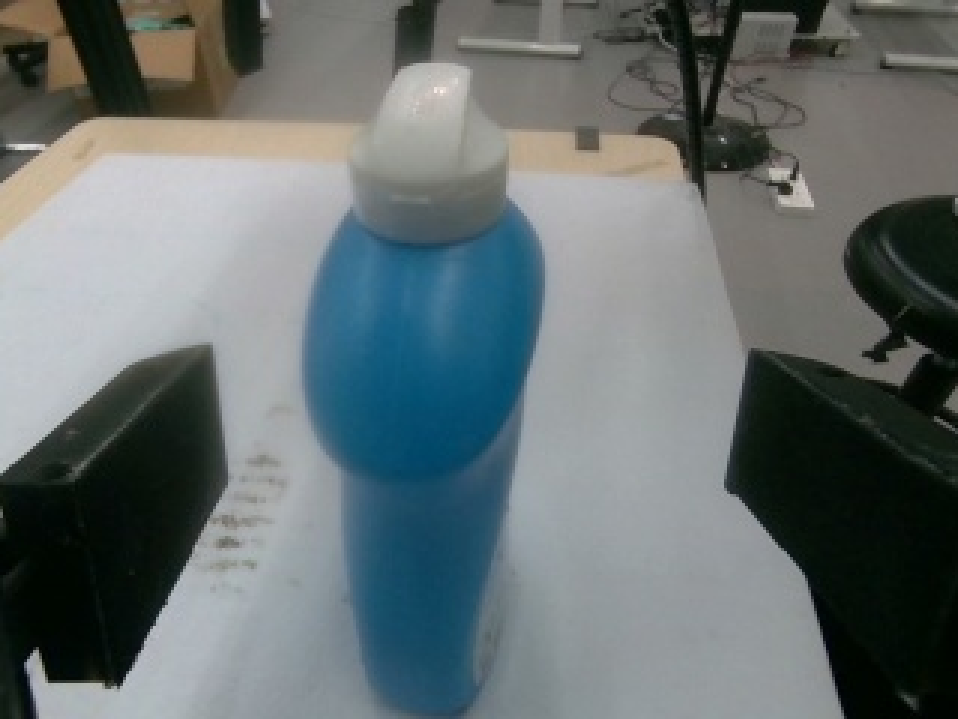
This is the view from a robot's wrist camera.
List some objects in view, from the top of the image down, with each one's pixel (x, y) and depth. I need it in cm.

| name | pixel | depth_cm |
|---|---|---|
| white power strip | [797, 199] | 161.0 |
| blue bottle | [426, 301] | 12.8 |

